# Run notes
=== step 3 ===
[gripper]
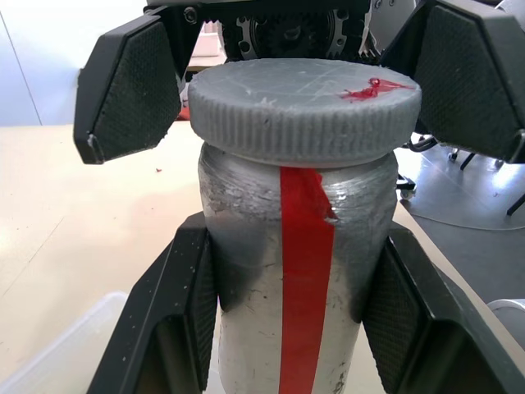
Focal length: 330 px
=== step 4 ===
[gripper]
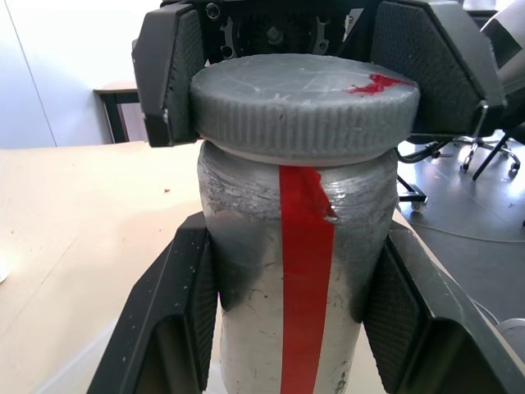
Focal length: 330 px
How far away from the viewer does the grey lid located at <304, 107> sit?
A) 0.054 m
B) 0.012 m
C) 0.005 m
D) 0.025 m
A
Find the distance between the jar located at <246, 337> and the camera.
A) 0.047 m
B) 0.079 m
B
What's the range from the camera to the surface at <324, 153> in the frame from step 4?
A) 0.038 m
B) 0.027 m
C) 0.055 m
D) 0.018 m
C
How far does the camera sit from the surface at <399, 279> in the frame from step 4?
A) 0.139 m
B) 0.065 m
B
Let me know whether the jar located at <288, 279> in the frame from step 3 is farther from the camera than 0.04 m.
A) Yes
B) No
A
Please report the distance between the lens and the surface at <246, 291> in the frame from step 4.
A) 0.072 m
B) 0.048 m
A
